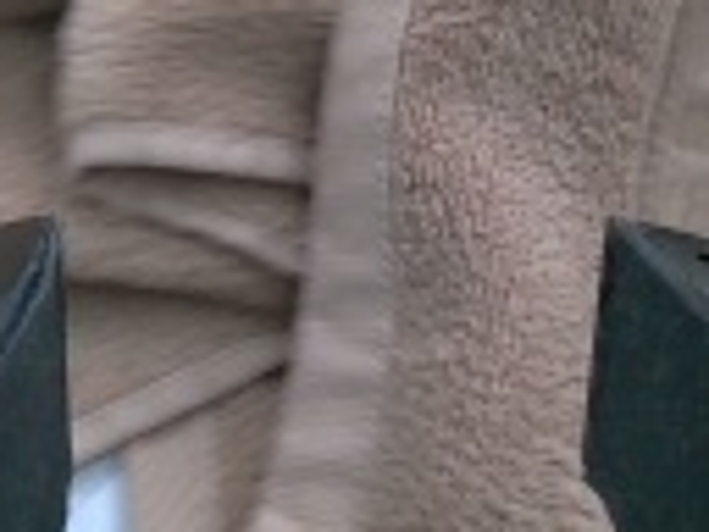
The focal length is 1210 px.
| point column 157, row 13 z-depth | 20.4 cm. |
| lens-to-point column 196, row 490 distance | 20.1 cm. |
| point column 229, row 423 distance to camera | 20.8 cm. |
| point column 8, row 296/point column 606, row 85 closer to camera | Point column 8, row 296. |
